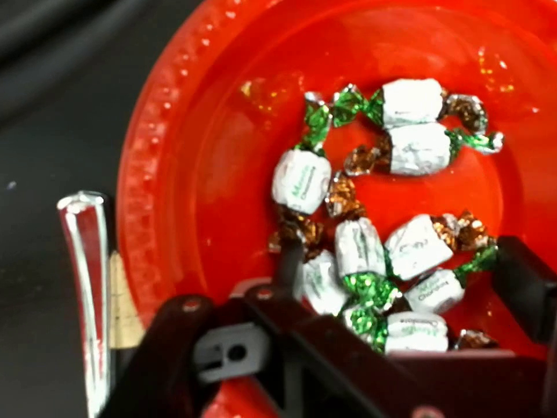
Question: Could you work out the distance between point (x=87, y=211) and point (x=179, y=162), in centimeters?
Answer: 6 cm

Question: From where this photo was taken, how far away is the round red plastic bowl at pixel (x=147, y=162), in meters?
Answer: 0.13 m

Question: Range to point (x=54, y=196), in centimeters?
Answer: 18 cm

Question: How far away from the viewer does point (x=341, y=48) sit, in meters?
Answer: 0.15 m

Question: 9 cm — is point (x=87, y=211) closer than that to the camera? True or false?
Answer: False

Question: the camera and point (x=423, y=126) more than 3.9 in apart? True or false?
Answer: True

